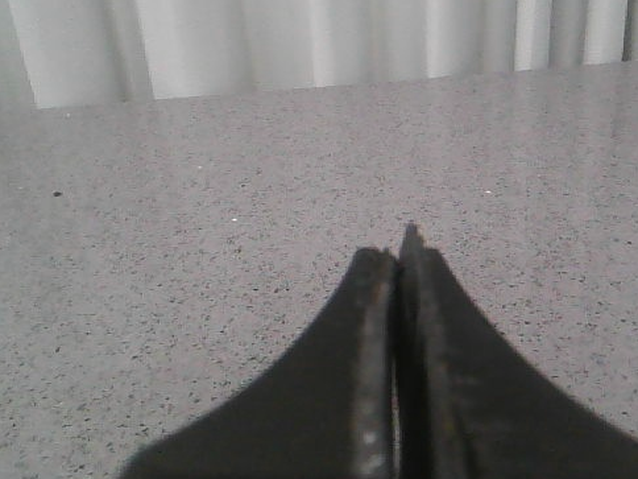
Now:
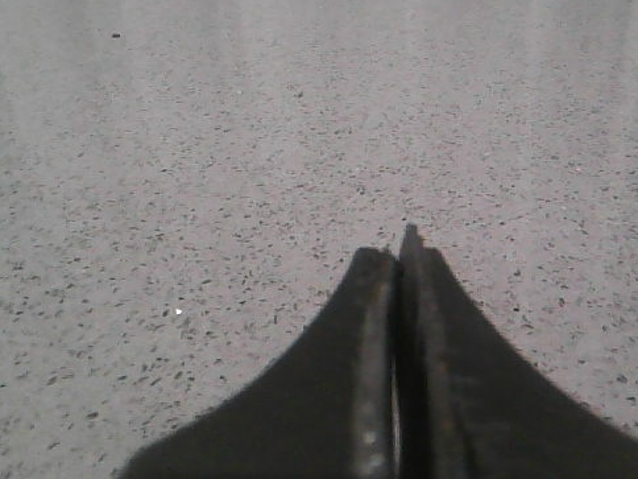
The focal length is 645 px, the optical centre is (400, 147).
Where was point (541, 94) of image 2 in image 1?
[440, 223]
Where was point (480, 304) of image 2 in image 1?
hidden
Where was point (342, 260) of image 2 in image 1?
hidden
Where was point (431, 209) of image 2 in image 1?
hidden
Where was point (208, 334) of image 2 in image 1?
out of view
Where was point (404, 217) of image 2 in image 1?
hidden
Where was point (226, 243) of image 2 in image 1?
hidden
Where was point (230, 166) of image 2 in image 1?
[187, 343]
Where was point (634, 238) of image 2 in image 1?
hidden
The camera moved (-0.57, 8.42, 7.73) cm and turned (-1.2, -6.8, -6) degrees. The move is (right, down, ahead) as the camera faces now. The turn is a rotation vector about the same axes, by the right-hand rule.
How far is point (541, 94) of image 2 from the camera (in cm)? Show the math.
In image 1: (440, 223)
Lens distortion: small
With the camera's turn undone = (440, 223) rotated by (1.2, 6.8, 6) degrees = (510, 218)
Disparity in y = 218 − 94 = 124 px
Pixels from centre = 218 − 147 = 71 px
Depth = (focal length × move down − pixels from centre × move ahead) ÷ disparity = (645 × 8.42 − 71 × 7.73) ÷ 124 = (5430.9 − 548.83) ÷ 124 = 4882.07 ÷ 124 = 39.4 cm
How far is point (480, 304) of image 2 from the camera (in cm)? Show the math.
In image 1: hidden, so can't triangulate
Depth by eye ≈ 22.4 cm
